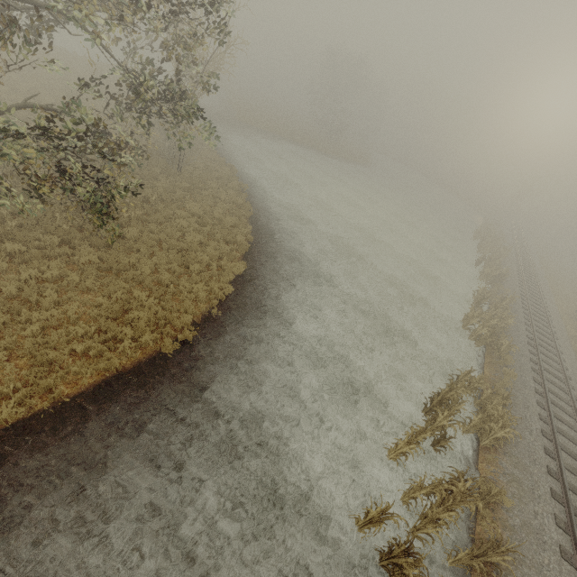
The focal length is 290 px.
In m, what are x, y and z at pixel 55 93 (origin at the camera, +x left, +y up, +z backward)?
(16.86, 14.12, -20.88)

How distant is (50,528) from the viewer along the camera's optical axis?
5.87 metres

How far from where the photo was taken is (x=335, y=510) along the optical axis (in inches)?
318

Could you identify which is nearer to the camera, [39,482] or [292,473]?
[39,482]

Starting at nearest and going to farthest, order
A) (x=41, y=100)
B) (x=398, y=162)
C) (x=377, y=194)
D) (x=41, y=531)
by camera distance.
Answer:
(x=41, y=531) → (x=41, y=100) → (x=377, y=194) → (x=398, y=162)

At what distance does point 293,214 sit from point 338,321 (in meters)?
11.0

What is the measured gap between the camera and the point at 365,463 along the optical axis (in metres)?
9.45

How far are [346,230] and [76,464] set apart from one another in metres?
21.8

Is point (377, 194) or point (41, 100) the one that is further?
point (377, 194)

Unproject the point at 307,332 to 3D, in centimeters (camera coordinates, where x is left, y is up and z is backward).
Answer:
(-88, -197, -1302)

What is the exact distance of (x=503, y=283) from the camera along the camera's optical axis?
26.5 meters

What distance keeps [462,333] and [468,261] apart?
15.1 metres

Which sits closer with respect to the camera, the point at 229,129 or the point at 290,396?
the point at 290,396

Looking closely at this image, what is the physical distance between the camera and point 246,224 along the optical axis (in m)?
17.9

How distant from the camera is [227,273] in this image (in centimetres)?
1360

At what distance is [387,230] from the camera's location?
2805 cm

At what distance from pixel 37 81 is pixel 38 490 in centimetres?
2916

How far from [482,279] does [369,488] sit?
23902 mm

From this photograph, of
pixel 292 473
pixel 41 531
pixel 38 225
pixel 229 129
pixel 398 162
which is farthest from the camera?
pixel 398 162

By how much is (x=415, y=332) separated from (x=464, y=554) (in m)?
10.2

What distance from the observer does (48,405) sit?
7.31 metres

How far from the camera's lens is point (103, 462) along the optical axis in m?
6.94
